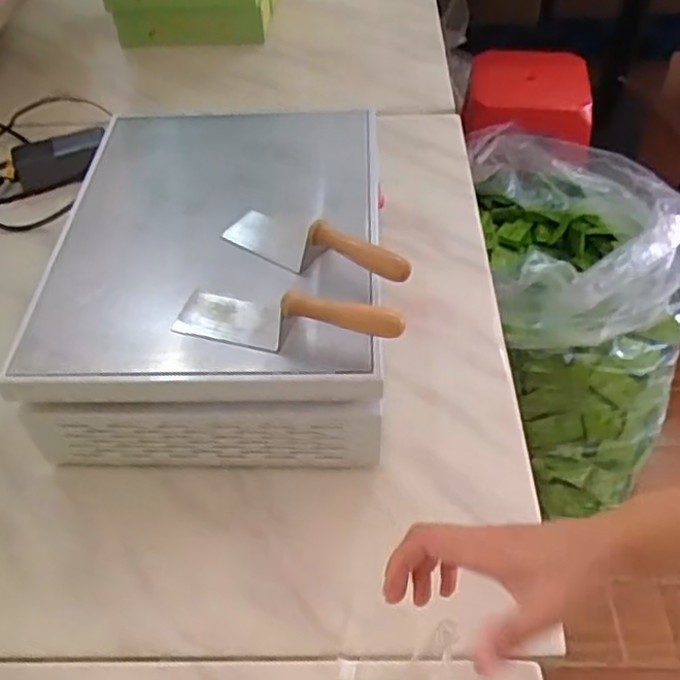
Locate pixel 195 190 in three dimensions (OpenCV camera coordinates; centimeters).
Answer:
(-14.9, -15.5, 72.4)

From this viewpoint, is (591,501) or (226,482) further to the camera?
(591,501)

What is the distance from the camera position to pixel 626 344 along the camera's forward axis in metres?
1.28

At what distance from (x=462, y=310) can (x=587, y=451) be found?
0.65 meters

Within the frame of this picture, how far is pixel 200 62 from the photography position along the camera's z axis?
3.654ft

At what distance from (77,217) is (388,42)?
0.74 m

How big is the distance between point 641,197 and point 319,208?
3.042 feet

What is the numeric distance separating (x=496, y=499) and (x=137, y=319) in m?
0.36

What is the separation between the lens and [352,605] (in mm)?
577

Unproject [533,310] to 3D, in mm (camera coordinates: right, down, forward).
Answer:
(327, -50, 1202)

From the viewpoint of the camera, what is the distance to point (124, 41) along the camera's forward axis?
47.95 inches

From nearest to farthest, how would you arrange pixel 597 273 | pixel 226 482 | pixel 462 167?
pixel 226 482 → pixel 462 167 → pixel 597 273

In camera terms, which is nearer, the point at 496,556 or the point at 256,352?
the point at 496,556

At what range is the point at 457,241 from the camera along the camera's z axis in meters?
0.88

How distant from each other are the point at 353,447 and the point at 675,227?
0.93m

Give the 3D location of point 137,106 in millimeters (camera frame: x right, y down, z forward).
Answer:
(-308, -355, 1064)

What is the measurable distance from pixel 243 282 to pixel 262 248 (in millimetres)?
43

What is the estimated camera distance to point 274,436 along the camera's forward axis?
24.05 inches

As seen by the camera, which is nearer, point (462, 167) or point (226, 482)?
point (226, 482)

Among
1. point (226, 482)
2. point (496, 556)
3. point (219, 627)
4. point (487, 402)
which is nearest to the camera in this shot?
point (496, 556)

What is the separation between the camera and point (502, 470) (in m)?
0.67

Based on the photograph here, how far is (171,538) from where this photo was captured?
0.61 metres

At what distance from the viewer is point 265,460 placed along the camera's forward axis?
64.3 cm
